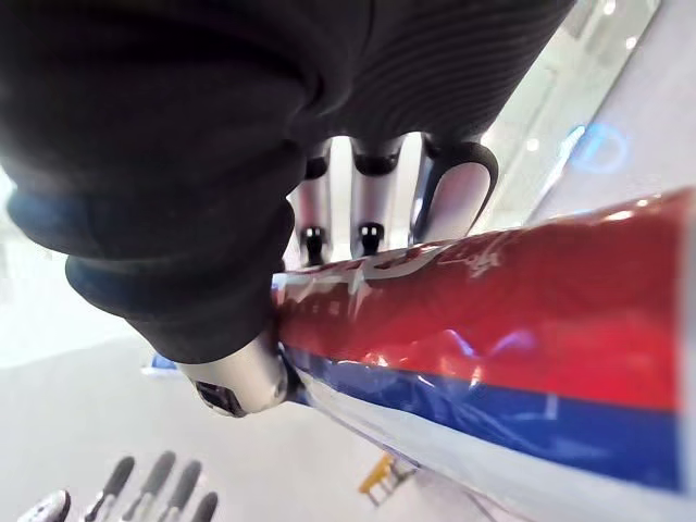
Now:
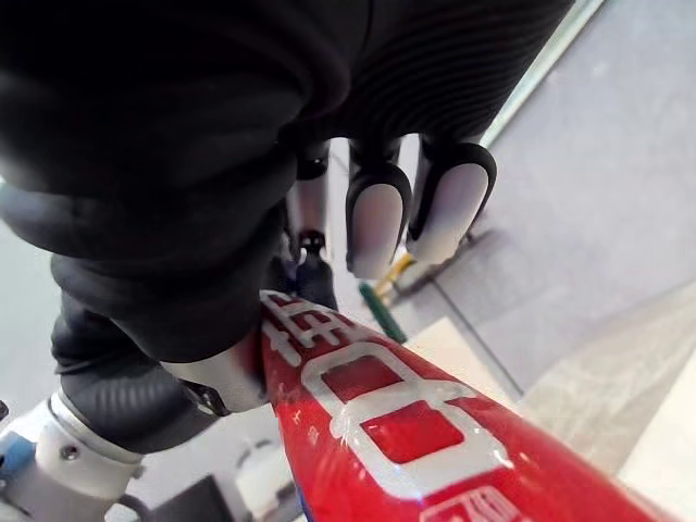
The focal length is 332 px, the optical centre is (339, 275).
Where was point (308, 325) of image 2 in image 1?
moved
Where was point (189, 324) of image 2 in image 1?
on the gripper
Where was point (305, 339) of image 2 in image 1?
moved
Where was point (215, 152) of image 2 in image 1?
on the gripper
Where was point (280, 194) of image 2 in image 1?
on the gripper
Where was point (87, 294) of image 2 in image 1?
on the gripper
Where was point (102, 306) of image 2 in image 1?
on the gripper
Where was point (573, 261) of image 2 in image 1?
hidden
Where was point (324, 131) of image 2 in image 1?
on the gripper
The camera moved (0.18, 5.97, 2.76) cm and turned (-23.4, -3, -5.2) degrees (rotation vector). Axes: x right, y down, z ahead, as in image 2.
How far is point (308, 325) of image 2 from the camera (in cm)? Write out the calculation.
In image 1: it moved, so can't triangulate
Estimated depth ≈ 8.7 cm
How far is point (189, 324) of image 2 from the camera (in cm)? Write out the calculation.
In image 1: it moves with the camera, so can't triangulate
Estimated depth ≈ 6.9 cm
